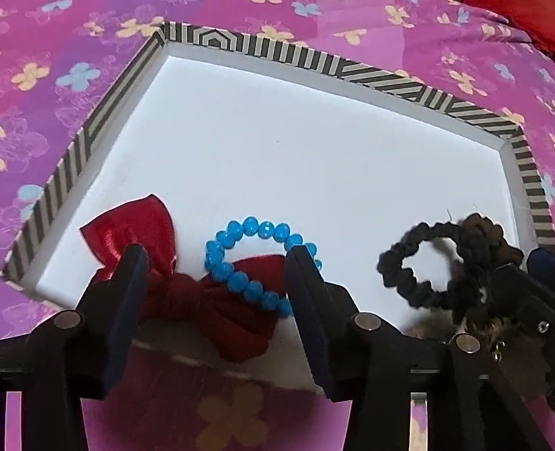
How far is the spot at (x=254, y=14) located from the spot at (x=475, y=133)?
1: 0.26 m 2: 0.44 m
1
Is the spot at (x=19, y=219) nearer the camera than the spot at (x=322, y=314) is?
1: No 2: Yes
1
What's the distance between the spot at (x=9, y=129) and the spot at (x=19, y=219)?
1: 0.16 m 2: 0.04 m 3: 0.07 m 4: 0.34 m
3
